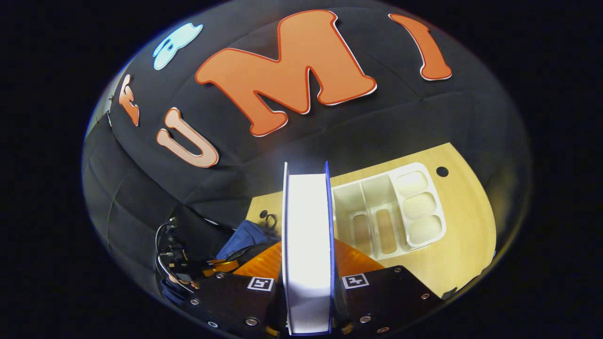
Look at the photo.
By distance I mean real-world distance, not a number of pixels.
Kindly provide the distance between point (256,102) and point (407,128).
17.3 inches.
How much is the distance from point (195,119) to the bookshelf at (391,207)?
27.8 inches.
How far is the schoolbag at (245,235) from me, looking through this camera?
21.9 inches.
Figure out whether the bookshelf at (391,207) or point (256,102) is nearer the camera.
Point (256,102).
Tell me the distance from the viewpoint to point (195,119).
13.6 inches.
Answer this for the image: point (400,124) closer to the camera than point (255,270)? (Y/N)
N.
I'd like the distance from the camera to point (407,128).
14.1 inches.
